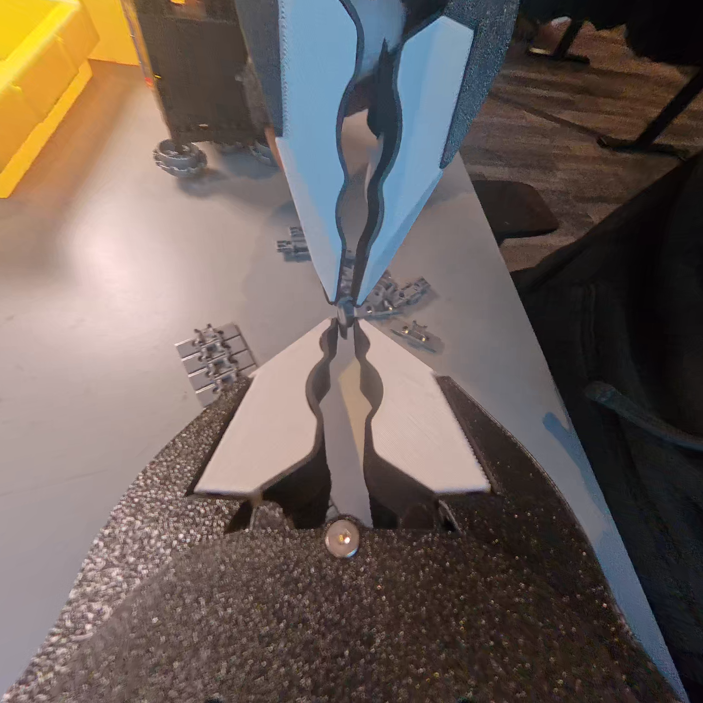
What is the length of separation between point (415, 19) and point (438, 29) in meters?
0.01

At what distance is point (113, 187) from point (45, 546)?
252mm

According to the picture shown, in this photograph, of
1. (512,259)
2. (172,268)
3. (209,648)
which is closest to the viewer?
(209,648)

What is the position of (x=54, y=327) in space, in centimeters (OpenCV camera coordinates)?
(-18.5, -1.5, 18.4)

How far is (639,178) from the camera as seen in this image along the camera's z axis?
1.72 m

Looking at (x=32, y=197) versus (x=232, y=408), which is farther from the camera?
(x=32, y=197)

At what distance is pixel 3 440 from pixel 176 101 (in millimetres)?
236

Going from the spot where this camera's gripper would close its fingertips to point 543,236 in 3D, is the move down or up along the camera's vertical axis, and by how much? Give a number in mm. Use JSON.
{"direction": "up", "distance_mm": 519}

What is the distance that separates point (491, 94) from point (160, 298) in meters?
2.60

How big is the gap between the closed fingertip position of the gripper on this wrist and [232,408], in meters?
0.08

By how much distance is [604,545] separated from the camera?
0.17 metres

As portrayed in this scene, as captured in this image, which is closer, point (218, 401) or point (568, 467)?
point (218, 401)

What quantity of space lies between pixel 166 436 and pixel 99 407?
4.3 centimetres

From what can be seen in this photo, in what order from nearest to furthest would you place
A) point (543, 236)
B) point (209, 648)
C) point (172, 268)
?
point (209, 648) < point (172, 268) < point (543, 236)

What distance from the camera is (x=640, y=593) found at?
16.2cm

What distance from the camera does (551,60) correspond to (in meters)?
2.35

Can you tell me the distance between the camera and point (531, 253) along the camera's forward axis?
1.31 meters

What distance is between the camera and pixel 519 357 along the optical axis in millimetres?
222

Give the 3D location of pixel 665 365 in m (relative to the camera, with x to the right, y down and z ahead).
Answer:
(0.176, 0.008, 0.165)

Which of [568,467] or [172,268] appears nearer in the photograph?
[568,467]

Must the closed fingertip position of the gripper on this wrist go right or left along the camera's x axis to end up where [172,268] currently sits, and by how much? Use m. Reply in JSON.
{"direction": "left", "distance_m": 0.130}

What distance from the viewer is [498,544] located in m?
0.06

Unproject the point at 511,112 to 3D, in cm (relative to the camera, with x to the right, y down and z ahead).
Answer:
(101.1, -150.7, 186.1)

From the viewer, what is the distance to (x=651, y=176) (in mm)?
1751

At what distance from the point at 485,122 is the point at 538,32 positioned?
59.21 inches

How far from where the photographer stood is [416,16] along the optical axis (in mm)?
103

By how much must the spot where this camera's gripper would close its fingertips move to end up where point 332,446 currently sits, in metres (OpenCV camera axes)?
(-0.011, 0.071, 0.023)
